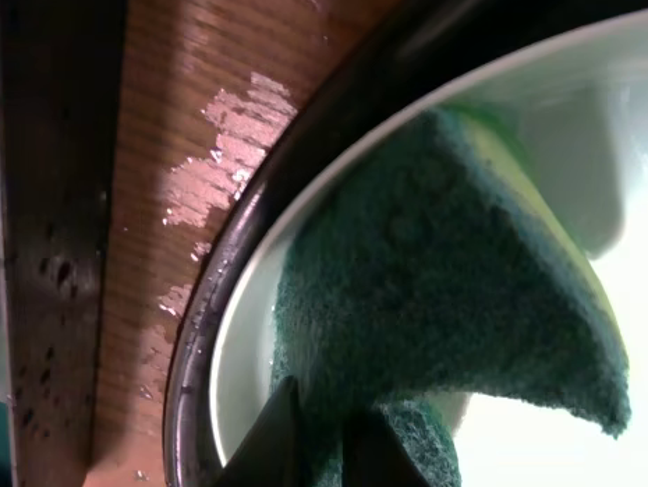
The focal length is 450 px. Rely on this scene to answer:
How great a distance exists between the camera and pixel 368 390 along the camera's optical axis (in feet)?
0.248

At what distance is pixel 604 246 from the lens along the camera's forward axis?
9.7 cm

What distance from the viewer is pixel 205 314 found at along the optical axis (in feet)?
0.313

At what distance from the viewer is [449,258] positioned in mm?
75

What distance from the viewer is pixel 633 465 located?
129 mm

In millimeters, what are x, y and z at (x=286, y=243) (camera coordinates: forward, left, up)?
(88, 7, 0)

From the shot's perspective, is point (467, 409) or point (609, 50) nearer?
point (609, 50)

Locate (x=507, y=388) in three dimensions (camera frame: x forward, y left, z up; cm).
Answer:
(7.6, -3.1, -2.4)

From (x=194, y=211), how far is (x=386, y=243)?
5.4cm

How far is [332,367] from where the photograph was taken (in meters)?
0.076

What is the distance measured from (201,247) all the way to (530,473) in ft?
0.377

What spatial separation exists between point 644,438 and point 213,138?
0.457 feet

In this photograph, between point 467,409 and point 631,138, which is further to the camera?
point 467,409

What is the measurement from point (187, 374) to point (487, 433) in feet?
0.275

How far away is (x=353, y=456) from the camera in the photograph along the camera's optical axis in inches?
2.53

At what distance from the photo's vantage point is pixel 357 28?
0.087 meters

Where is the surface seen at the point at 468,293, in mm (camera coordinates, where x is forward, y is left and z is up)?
(75, -24, -8)

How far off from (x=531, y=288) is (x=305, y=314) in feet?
0.126

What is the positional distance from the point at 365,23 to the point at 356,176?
31 mm

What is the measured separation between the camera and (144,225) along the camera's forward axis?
0.113 metres

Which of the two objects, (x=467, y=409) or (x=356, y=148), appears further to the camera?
(x=467, y=409)
